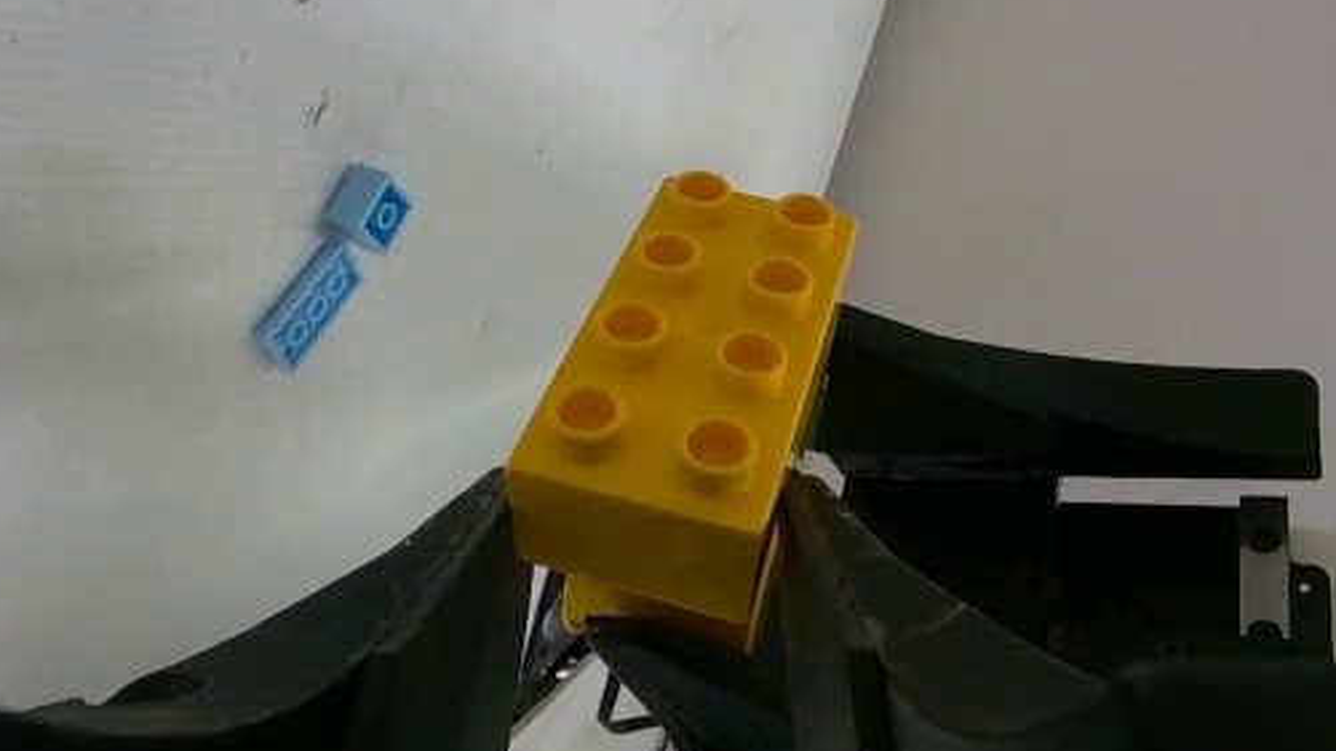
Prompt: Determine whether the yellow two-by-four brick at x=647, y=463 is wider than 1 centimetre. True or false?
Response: True.

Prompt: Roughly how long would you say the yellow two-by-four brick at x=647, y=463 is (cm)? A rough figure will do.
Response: Maybe 7 centimetres.

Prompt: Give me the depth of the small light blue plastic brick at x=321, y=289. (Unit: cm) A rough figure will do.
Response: Roughly 25 centimetres from the viewpoint.

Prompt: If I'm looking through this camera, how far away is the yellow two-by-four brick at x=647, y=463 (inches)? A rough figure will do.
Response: Roughly 5 inches.

